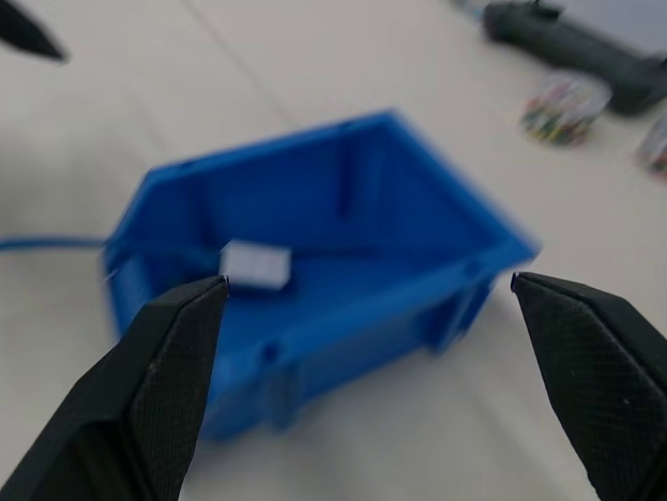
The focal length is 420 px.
From the camera's point of view, how much farther is the spot at 655,151 than the spot at 191,435 (inches)? Round it.
=> 11 inches
what depth is the spot at 595,421 at
Give it in inches. Round it.
=> 3 inches
Hey, which is nearer the camera, the spot at 120,290 or the spot at 561,109?
=> the spot at 120,290
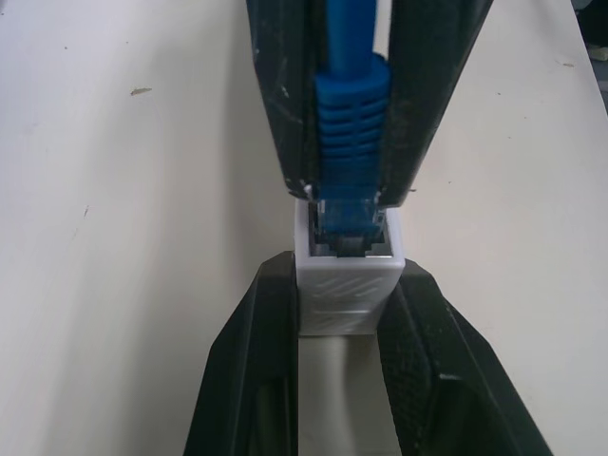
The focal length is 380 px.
what depth is the spot at 166,311 at
Give it in inches. Round it.
=> 4 inches
Hey, which is nearer the camera, the spot at 232,105 or the spot at 320,345?
=> the spot at 320,345
